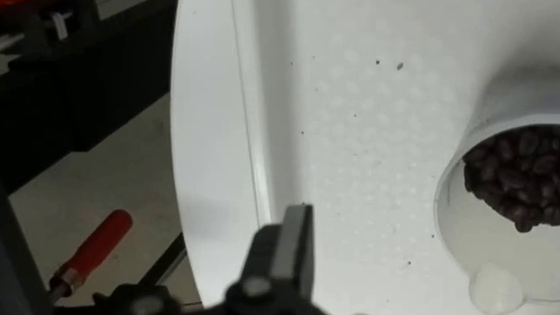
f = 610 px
the surface at [264, 298] distance from the surface at [484, 60] = 21.7 cm
farther from viewpoint the surface at [202, 92] vs the surface at [484, 60] = the surface at [202, 92]
additional distance the surface at [154, 249] beyond the surface at [231, 87] = 116.0 cm
the surface at [264, 298] camera range = 11.2 cm
est. distance the surface at [202, 92] to the surface at [360, 48] = 10.2 cm
range to the surface at [360, 48] = 30.9 cm
the surface at [429, 144] distance from viewpoint = 32.0 cm
true distance the surface at [231, 87] to the surface at [429, 144] = 11.6 cm
